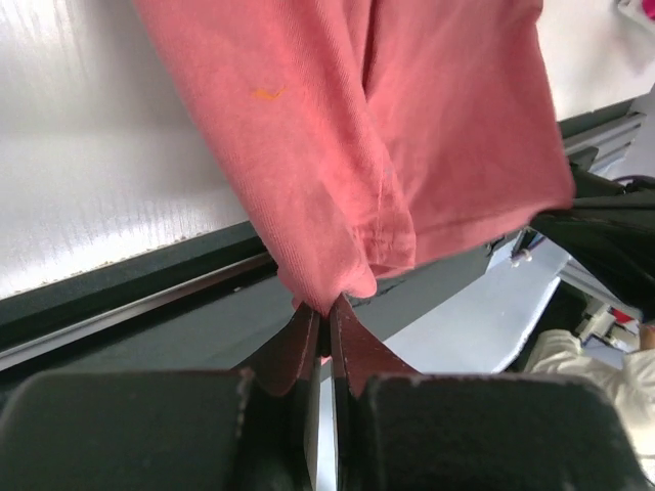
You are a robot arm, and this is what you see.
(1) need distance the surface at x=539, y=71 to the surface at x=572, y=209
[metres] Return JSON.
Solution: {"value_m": 0.083}
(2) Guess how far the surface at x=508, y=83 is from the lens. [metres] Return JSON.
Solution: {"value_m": 0.233}
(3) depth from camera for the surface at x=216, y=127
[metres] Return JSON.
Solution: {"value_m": 0.134}
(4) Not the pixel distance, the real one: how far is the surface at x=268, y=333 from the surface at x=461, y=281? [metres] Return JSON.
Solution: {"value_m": 0.244}
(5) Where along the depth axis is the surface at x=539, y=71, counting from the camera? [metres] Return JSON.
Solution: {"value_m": 0.226}
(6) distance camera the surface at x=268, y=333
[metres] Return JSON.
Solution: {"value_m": 0.243}
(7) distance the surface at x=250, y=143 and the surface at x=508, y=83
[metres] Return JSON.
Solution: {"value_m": 0.174}
